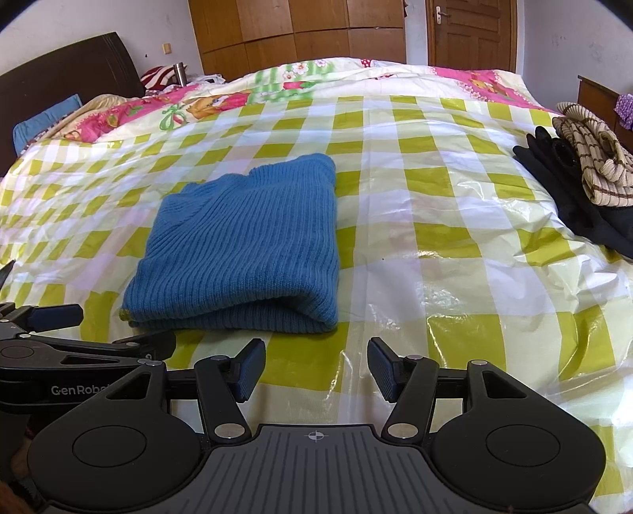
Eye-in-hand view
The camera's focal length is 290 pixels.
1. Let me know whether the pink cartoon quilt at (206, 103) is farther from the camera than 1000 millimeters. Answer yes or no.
no
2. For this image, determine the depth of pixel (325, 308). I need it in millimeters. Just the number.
196
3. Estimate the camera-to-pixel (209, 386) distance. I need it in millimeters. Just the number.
74
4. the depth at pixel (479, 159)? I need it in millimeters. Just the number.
344
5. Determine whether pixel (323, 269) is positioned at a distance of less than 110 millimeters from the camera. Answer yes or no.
no
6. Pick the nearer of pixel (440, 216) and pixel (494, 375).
pixel (494, 375)
